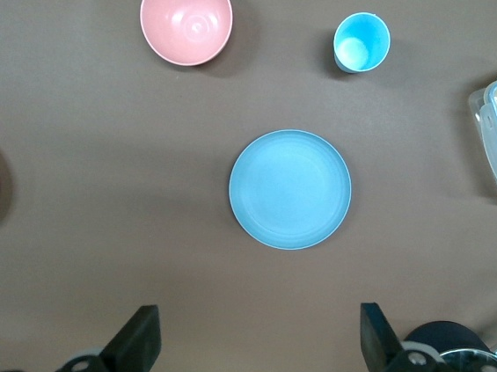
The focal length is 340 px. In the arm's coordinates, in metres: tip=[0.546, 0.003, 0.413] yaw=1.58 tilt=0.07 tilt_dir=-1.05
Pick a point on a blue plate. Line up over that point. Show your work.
Blue plate: pixel (290, 186)
Going straight down, the gripper lands at: (289, 183)
Gap right in the image ≈ 0.003 m
Gap up in the image ≈ -0.006 m
Image right, in the arm's axes = (cos(yaw), sin(yaw)) = (cos(1.58), sin(1.58)) = (-0.009, 1.000)
Image up, in the arm's axes = (-sin(yaw), cos(yaw)) = (-1.000, -0.009)
Move = gap right × image right + gap up × image up = 0.003 × (-0.009, 1.000) + (-0.006) × (-1.000, -0.009) = (0.006, 0.003) m
New position = tip + move = (0.546, 0.003) + (0.006, 0.003) = (0.552, 0.006) m
Distance to move = √(0.006² + 0.003²) = 0.007 m
Already lined up (within 0.02 m)? 0.007 < 0.02, so yes
